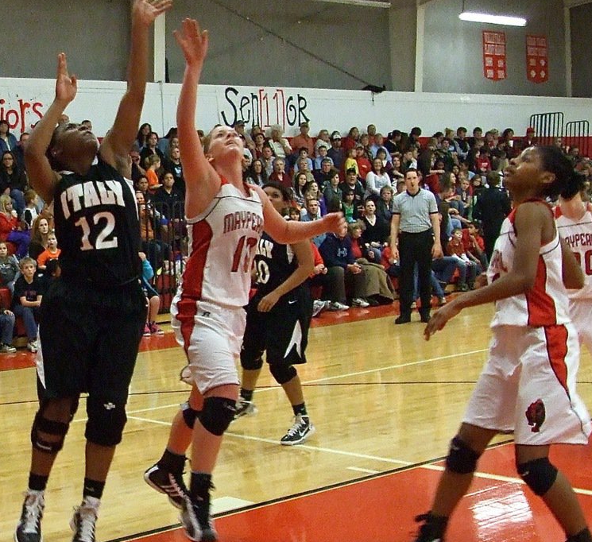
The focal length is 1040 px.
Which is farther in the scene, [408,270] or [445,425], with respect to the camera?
[408,270]

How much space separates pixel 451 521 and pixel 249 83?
62.9 feet

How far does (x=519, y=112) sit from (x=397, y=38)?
4442 mm

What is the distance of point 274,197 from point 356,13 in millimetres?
19866

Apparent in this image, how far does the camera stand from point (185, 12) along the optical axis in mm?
22361

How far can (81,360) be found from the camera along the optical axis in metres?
4.37

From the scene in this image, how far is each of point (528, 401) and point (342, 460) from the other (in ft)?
8.27

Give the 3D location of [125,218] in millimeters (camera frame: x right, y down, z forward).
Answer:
(-722, -225, 4415)

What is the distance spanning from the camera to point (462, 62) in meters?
27.7

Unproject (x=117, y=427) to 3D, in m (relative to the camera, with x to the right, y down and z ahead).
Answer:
(-0.76, 0.67, 4.44)

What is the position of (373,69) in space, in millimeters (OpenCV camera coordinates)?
(1943, -5024, 25822)

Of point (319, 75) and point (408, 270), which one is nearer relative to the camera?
point (408, 270)

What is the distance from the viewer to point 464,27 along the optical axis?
1093 inches

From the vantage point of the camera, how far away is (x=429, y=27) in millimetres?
26707

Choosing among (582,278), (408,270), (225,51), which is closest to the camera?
(582,278)

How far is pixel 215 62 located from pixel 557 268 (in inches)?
767

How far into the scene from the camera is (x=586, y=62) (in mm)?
30810

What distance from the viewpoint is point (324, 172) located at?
19409 millimetres

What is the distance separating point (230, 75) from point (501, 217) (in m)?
8.84

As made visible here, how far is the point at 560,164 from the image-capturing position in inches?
165

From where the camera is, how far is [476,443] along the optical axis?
420 cm

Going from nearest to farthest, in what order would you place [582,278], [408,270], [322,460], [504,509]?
[582,278], [504,509], [322,460], [408,270]

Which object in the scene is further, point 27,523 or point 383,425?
point 383,425
